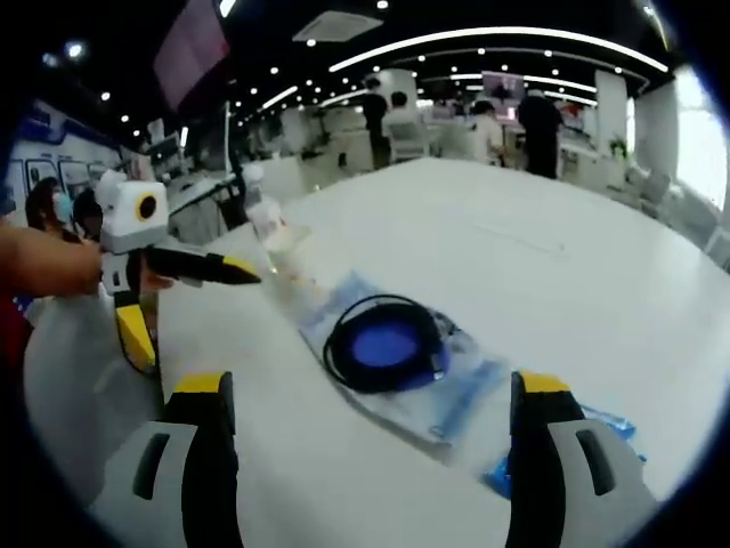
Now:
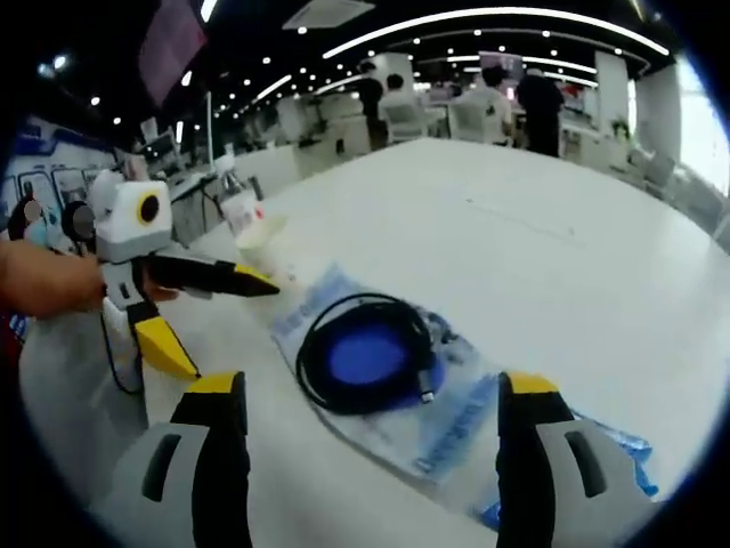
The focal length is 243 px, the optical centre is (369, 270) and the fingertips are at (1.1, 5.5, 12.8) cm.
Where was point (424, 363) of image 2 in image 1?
[434, 349]
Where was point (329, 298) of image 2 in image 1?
[351, 298]
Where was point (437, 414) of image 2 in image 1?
[447, 390]
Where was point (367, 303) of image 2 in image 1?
[384, 303]
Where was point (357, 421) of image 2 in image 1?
[379, 398]
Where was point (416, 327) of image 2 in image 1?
[427, 322]
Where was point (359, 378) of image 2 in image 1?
[381, 362]
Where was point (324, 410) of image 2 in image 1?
[350, 389]
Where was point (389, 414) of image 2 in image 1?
[407, 391]
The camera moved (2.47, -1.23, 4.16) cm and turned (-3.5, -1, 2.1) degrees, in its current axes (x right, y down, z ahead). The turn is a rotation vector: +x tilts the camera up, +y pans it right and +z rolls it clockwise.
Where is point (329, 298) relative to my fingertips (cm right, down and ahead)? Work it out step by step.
Match in image 1: (351, 298)
Lens distortion: small
Corrected for the turn = (351, 298) rotated by (3.5, 1, -2.1) degrees = (356, 284)
Parallax in x = 356 - 329 = 27 px
Pixels from centre = 356 - 369 = -13 px
Depth = (focal length * move right - pixels from centre * move ahead) / parallax = (243 * 2.47 - (-13) * 4.16) / 27 = (600.21 - (-54.08)) / 27 = 654.29 / 27 = 24.2 cm
Right of the camera = (x - centre x) * depth / focal length = (329 - 369) * 24.2 / 243 = -4.0 cm
Down from the camera = (y - centre y) * depth / focal length = (298 - 270) * 24.2 / 243 = 2.8 cm
Offset = (right, down, depth) - fingertips = (-4.0, 2.8, 24.2) - (1.1, 5.5, 12.8) = (-5.1, -2.7, 11.4) cm
Between the fingers? no
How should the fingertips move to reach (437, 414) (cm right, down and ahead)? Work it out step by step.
Match in image 1: (447, 390)
Lens distortion: too large to triangulate
Estimated depth ≈ 14.5 cm
Right of the camera ≈ 4.8 cm
Down from the camera ≈ 10.2 cm
Offset = (right, down, depth) - fingertips = (4.8, 10.2, 14.5) - (1.1, 5.5, 12.8) = (3.7, 4.7, 1.7) cm
Between the fingers? no
